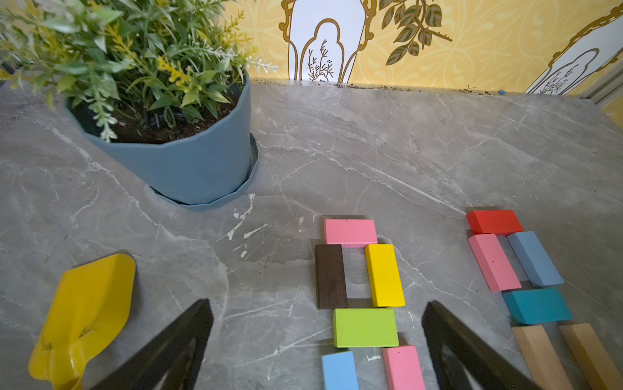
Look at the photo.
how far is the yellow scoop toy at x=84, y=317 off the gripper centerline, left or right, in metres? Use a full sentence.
Seen from the wrist camera, the yellow scoop toy at x=84, y=317 is offset from the fingertips by 0.187 m left.
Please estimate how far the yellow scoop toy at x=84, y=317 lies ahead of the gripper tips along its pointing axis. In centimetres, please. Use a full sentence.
The axial distance from the jaws to the yellow scoop toy at x=84, y=317 is 5.2 cm.
